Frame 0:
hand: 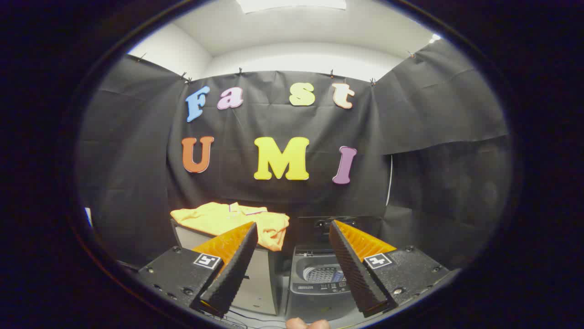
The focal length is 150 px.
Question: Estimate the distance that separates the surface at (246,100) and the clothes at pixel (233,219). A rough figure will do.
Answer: 0.90 m

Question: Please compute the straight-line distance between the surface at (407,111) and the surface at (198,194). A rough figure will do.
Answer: 1.61 m

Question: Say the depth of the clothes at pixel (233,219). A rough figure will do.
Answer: 0.47 m

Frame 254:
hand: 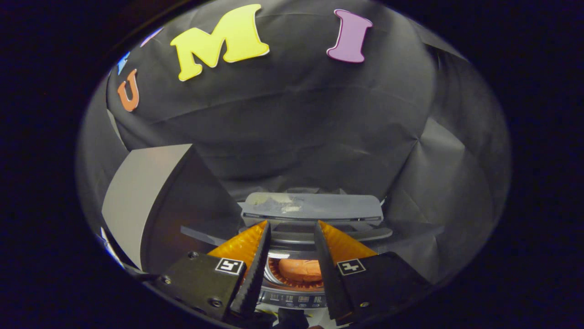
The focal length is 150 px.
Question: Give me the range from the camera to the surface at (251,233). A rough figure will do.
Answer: 0.12 m

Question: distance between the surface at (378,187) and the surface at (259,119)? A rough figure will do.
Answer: 0.72 m

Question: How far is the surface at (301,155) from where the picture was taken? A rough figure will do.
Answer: 0.74 m

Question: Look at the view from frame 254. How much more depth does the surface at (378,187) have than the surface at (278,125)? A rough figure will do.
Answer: 0.15 m

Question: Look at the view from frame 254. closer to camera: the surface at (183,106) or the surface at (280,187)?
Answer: the surface at (183,106)

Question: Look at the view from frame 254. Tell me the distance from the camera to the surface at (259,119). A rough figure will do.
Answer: 0.54 m

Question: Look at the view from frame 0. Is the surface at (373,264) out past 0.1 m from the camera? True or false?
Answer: false

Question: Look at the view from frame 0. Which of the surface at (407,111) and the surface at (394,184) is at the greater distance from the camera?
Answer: the surface at (394,184)

